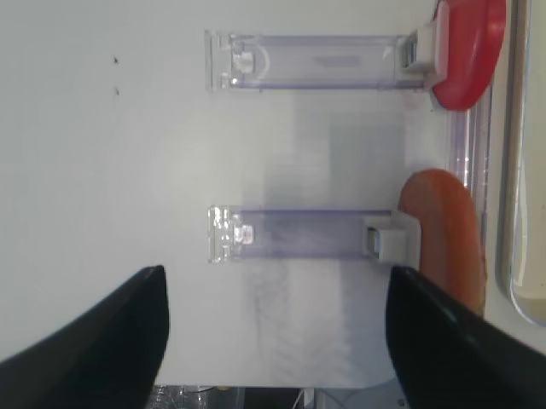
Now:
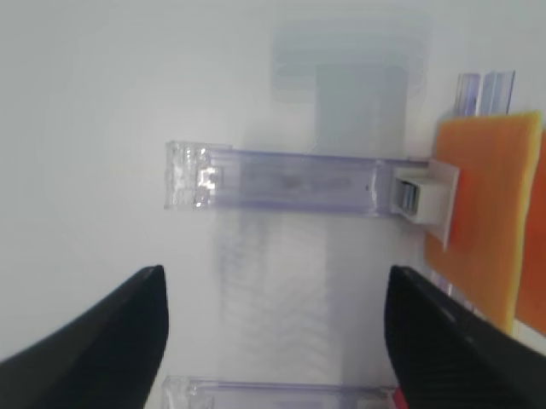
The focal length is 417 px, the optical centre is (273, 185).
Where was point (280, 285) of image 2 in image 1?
out of view
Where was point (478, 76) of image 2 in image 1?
out of view
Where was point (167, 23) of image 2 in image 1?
out of view
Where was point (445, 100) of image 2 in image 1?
out of view
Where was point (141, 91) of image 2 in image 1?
out of view
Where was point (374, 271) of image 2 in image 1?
out of view
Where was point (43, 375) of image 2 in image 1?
on the gripper
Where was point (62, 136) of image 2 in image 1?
out of view
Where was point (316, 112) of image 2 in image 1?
out of view
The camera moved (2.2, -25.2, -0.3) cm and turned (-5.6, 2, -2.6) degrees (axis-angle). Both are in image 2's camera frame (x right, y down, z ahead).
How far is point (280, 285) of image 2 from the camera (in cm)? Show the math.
Same point in image 1: out of view, so can't triangulate
Estimated depth ≈ 26.5 cm
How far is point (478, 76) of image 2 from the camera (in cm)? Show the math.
Same point in image 1: out of view, so can't triangulate
Estimated depth ≈ 23.9 cm
